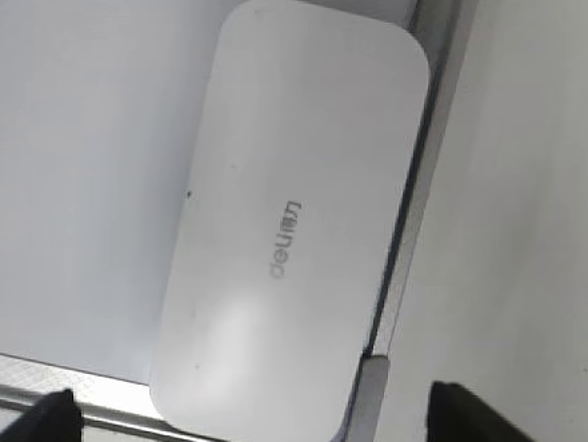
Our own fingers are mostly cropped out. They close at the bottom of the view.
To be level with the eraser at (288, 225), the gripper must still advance 9.2 centimetres.
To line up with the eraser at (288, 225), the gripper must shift right.
